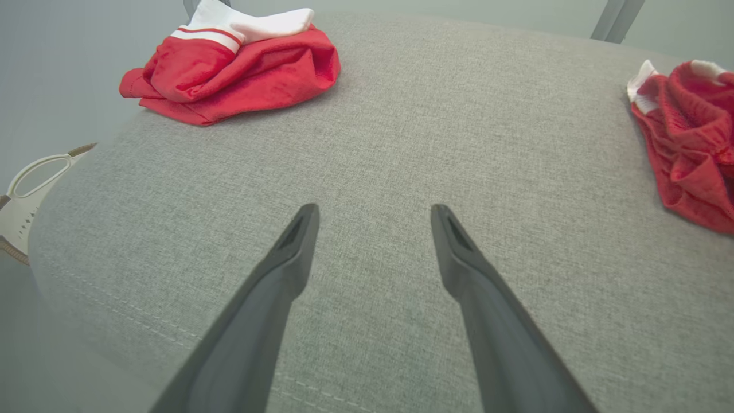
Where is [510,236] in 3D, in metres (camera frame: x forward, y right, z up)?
(0.149, 0.077, -0.021)

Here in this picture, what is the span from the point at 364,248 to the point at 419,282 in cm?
3.3

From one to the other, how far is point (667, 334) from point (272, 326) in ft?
0.566

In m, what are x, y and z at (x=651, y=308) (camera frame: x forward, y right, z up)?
(0.126, 0.135, -0.054)

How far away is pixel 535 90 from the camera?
0.747ft

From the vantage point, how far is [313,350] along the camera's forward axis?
0.126 m

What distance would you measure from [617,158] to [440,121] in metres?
0.118

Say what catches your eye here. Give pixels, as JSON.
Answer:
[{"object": "garment", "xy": [687, 143]}]

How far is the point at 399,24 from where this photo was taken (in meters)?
0.328

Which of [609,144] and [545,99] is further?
[545,99]

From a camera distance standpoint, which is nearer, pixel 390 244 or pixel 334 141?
pixel 390 244

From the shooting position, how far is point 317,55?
211 mm

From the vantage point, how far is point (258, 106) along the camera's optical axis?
201 mm

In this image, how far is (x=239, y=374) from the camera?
0.187 ft

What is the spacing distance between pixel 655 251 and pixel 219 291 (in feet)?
0.750

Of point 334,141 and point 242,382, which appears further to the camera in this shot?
point 334,141

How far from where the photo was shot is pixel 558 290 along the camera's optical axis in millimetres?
133

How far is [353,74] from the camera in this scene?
24.5 centimetres
